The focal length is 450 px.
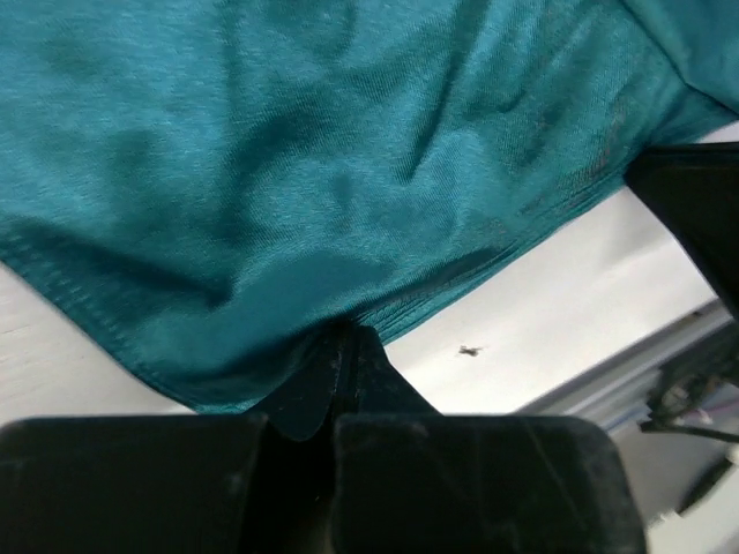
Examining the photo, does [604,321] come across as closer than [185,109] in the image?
No

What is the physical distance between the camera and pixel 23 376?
0.364ft

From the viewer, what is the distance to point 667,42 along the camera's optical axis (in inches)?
5.77

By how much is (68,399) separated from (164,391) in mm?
24

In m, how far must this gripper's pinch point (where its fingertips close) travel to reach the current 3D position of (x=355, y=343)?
0.029

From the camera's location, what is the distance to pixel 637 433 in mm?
404

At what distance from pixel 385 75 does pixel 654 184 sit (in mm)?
118

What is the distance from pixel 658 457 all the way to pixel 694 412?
15.1cm

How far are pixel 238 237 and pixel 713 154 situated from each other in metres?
0.160

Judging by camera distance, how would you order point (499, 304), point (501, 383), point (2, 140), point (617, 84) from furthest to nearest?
point (501, 383), point (499, 304), point (617, 84), point (2, 140)

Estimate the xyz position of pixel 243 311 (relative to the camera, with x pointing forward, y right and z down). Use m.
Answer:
(0.130, -0.037, 0.008)

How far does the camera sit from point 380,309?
0.157 m

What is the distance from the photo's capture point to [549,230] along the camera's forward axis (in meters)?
0.174

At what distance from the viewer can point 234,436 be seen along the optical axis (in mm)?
34

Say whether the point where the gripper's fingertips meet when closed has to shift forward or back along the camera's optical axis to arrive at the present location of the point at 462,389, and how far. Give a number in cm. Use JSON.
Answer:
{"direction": "forward", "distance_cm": 6.2}

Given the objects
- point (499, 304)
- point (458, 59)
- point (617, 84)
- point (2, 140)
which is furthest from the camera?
point (499, 304)

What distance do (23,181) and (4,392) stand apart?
5.7cm

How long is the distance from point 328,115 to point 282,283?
48 mm

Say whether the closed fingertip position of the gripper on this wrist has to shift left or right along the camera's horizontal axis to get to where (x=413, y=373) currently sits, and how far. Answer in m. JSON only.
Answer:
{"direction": "right", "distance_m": 0.023}

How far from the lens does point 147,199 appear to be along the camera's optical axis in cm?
10.1

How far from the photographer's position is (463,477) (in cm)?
3.1

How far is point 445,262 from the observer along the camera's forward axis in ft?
0.512

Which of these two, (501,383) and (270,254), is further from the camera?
(501,383)

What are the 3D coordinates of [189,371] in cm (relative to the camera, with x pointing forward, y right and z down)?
(13.3, -5.4, 2.6)

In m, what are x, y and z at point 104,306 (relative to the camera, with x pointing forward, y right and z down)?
(0.109, -0.065, 0.006)

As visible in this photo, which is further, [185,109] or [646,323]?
[646,323]

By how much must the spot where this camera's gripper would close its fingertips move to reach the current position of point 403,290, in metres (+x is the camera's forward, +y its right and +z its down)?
(0.006, 0.016, -0.014)
